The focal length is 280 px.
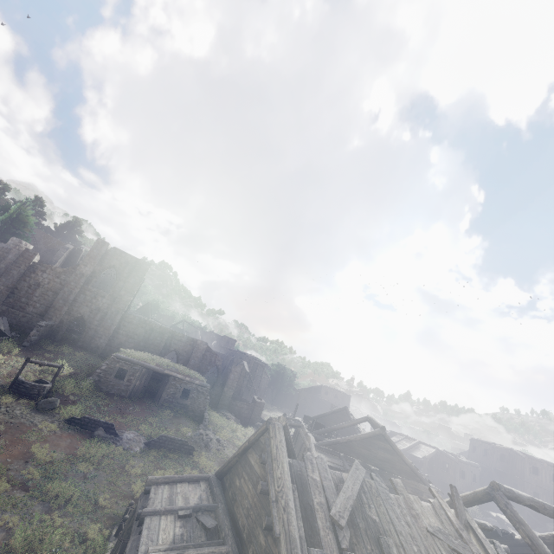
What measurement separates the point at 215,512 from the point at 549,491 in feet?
151

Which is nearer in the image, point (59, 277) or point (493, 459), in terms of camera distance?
point (59, 277)

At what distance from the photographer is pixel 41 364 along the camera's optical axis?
17.9 metres

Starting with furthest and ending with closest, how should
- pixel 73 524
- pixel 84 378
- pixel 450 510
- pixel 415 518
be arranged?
1. pixel 84 378
2. pixel 73 524
3. pixel 450 510
4. pixel 415 518

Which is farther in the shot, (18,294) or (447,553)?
(18,294)

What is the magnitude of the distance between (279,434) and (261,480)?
1.18 m

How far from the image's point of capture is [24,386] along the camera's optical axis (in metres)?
16.8

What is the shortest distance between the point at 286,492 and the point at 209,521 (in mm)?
3515

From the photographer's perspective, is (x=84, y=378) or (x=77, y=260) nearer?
(x=84, y=378)

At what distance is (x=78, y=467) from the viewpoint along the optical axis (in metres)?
13.4

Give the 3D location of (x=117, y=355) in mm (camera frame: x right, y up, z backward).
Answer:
(-12919, -6337, -22406)

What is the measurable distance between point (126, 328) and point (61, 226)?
57.7 m

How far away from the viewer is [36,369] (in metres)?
20.4

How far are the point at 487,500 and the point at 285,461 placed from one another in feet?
30.3

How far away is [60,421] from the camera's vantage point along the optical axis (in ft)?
52.8

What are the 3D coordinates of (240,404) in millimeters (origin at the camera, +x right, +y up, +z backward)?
(-4594, -15946, -34594)

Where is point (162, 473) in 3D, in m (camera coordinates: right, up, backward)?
(-6.36, -10.87, -15.36)

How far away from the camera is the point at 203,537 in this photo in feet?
25.0

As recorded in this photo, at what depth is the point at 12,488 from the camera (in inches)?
426

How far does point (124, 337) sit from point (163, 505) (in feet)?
80.7

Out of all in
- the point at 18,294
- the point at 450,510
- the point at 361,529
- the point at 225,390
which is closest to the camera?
the point at 361,529

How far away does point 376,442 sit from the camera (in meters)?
20.1

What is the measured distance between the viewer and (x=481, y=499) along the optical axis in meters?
10.6
